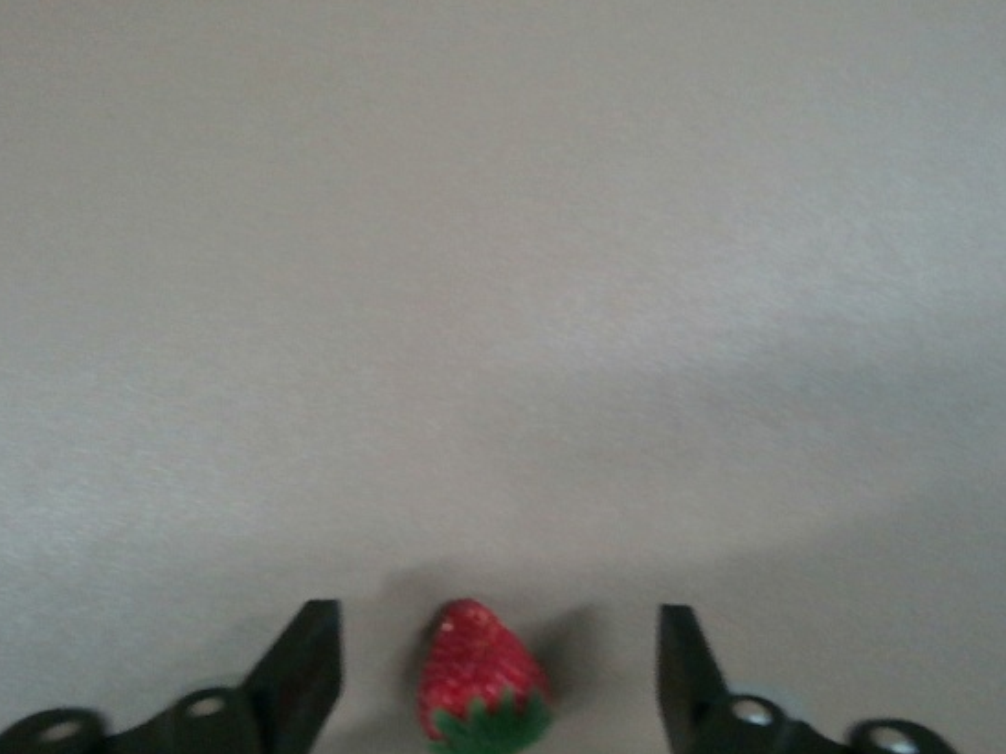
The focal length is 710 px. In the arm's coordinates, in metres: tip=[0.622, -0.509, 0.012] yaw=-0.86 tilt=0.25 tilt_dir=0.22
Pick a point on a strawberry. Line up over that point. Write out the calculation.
Strawberry: at (483, 685)
Where the gripper would land: (498, 658)
Gap right in the picture: about -0.004 m
Gap up in the picture: about -0.003 m
Picture right, in the arm's axes = (cos(yaw), sin(yaw)) = (cos(-0.86), sin(-0.86)) = (0.652, -0.758)
Picture up, in the arm's axes = (-sin(yaw), cos(yaw)) = (0.758, 0.652)
Move = gap right * picture right + gap up * picture up = -0.004 * (0.652, -0.758) + (-0.003) * (0.758, 0.652) = (-0.005, 0.001) m
Goal = tip + move = (0.622, -0.509) + (-0.005, 0.001) = (0.617, -0.508) m
Length of the move = sqrt((-0.005)^2 + 0.001^2) = 0.005 m
Lined up before the move (within 0.02 m)? 0.005 < 0.02, so yes
